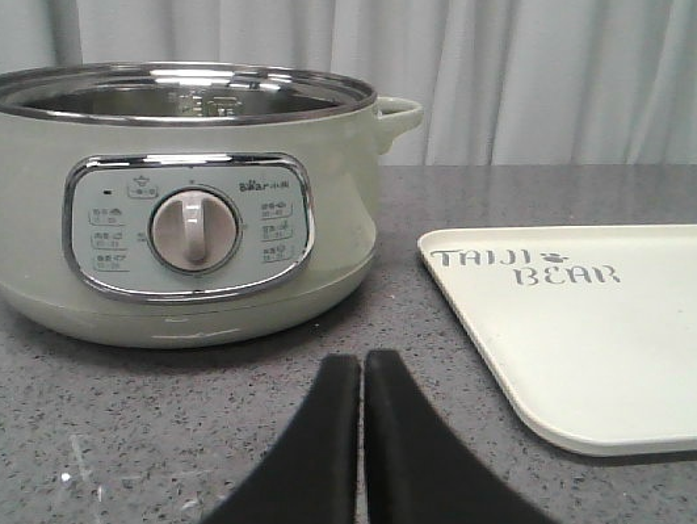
Q: depth from camera for the point at 596,170
(in cm) Use a full sentence.
A: The estimated depth of the point at 596,170 from the camera is 79.6 centimeters.
Q: How far back from the lens is the point at 512,226 (cm)? Use a full sentence.
A: The z-distance from the camera to the point at 512,226 is 58.9 centimeters.
Q: Give the depth of the point at 688,470 relative to the camera. (in cm) Use a full sentence.
A: Along the camera's viewing axis, the point at 688,470 is 29.5 centimeters out.
Q: How far from the camera would you say the point at 46,82 is (cm)? Tell me briefly.
A: The camera depth at the point at 46,82 is 42.7 centimeters.
Q: I need to know if the point at 134,46 is closer than 30 centimeters to the camera.
A: No
